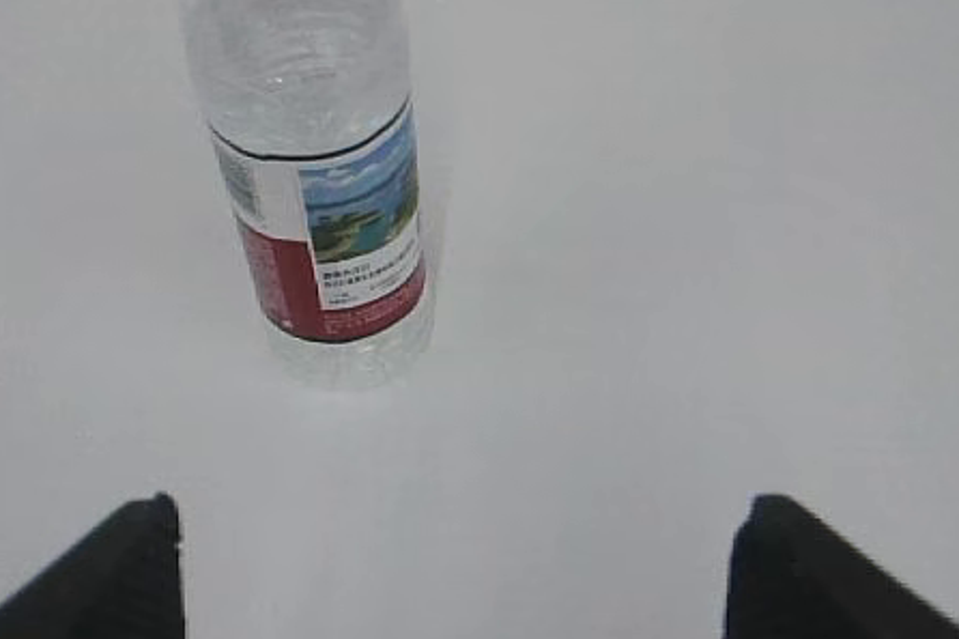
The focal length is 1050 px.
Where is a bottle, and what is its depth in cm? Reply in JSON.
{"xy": [293, 29], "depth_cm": 27.6}
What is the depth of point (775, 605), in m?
0.103
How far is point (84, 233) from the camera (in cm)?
44.1
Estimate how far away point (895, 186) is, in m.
0.452
